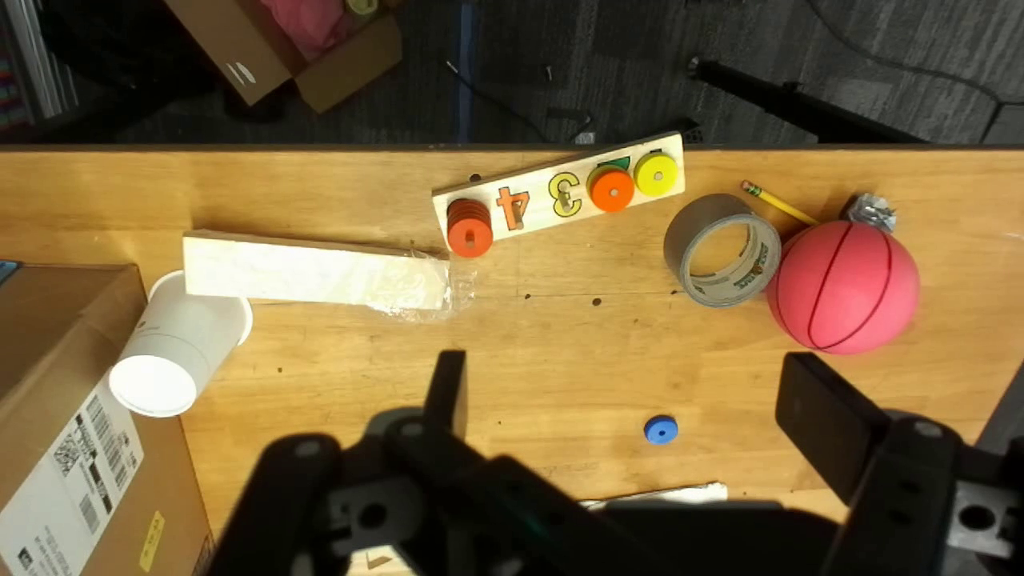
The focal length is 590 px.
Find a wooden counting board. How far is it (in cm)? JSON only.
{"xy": [539, 200], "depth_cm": 50.7}
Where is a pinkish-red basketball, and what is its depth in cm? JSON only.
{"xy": [843, 288], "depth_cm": 48.9}
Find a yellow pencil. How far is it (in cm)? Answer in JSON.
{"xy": [778, 203], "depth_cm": 53.9}
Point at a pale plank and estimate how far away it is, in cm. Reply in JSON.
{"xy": [295, 265], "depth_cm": 49.4}
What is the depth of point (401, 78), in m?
1.347
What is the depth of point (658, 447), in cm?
69.3
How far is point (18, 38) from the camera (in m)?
1.140
